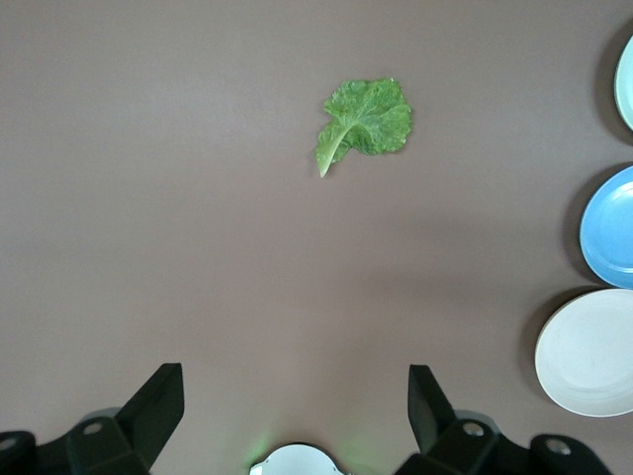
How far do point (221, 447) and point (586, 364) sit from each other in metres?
0.656

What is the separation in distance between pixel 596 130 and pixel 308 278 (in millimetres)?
495

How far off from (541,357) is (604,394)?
0.424ft

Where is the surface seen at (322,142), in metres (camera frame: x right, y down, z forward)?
(0.005, -0.152, 0.584)

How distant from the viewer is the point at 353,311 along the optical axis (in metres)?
0.645

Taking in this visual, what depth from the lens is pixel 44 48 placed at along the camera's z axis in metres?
0.584

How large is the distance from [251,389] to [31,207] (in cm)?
48.7

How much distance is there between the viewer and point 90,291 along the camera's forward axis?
0.662 m

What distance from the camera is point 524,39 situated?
21.61 inches

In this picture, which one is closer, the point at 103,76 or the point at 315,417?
the point at 103,76

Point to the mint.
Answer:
(624, 70)

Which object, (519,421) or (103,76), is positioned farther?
(519,421)

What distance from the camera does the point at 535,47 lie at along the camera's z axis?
55.0 cm

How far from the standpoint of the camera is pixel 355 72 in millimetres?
570

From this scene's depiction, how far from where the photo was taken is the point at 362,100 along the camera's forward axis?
56.7 cm

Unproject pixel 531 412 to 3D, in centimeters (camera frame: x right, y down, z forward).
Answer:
(37.1, 29.8, 66.5)

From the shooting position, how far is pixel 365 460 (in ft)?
2.301
